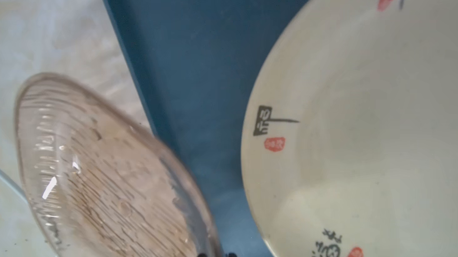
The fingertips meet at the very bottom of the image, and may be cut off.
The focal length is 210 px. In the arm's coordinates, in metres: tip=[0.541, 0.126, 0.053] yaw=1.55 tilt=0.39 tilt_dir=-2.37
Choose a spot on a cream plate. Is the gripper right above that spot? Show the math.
Cream plate: pixel (390, 133)
Going straight down, the gripper lands at: (232, 217)
Gap right in the picture ≈ 0.068 m
Gap up in the picture ≈ 0.051 m
Picture right, in the arm's axes = (cos(yaw), sin(yaw)) = (cos(1.55), sin(1.55)) = (0.021, 1.000)
Picture up, in the arm's axes = (-sin(yaw), cos(yaw)) = (-1.000, 0.021)
Move = gap right × picture right + gap up × picture up = 0.068 × (0.021, 1.000) + 0.051 × (-1.000, 0.021) = (-0.050, 0.069) m
Target = tip + move = (0.541, 0.126) + (-0.050, 0.069) = (0.491, 0.195) m
Distance to move = √((-0.050)² + 0.069²) = 0.085 m
Lined up (within 0.02 m)? 0.085 ≥ 0.02, so no
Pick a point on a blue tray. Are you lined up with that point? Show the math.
Blue tray: pixel (179, 37)
Going straight down, the gripper lands at: (232, 217)
Gap right in the picture ≈ -0.028 m
Gap up in the picture ≈ 0.091 m
Picture right, in the arm's axes = (cos(yaw), sin(yaw)) = (cos(1.55), sin(1.55)) = (0.021, 1.000)
Picture up, in the arm's axes = (-sin(yaw), cos(yaw)) = (-1.000, 0.021)
Move = gap right × picture right + gap up × picture up = -0.028 × (0.021, 1.000) + 0.091 × (-1.000, 0.021) = (-0.092, -0.026) m
Target = tip + move = (0.541, 0.126) + (-0.092, -0.026) = (0.449, 0.100) m
Distance to move = √((-0.092)² + (-0.026)²) = 0.096 m
Lined up (within 0.02 m)? 0.096 ≥ 0.02, so no
